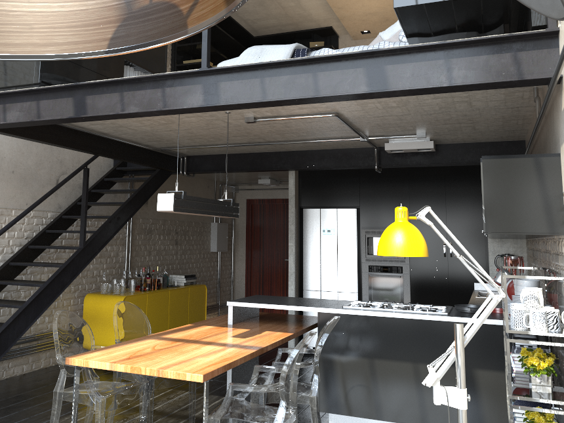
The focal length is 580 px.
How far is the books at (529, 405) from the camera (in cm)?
359.6
